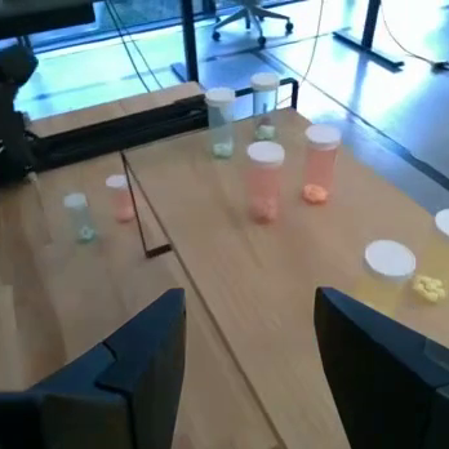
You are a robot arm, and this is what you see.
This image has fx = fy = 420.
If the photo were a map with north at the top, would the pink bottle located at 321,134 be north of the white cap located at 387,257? yes
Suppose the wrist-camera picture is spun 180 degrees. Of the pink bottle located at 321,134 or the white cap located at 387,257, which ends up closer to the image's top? the white cap
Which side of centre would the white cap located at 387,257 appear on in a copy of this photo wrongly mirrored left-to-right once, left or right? left
